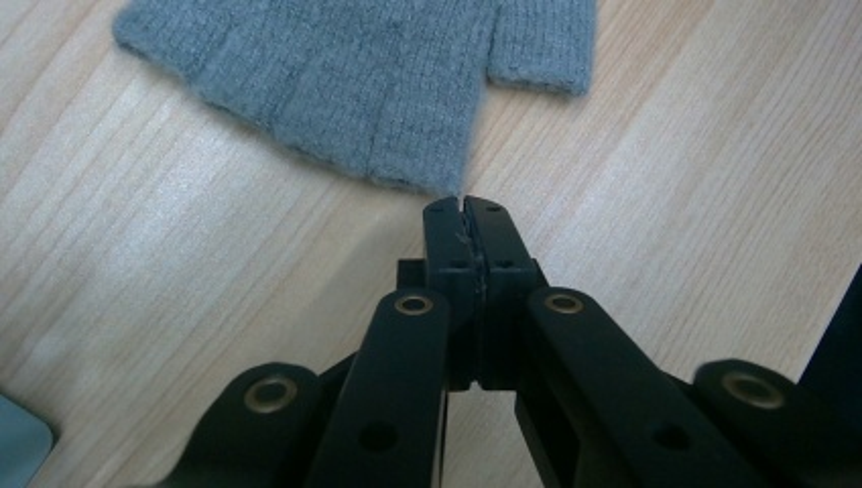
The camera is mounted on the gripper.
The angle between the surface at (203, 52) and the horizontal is 5 degrees.
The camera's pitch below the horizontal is 81 degrees.
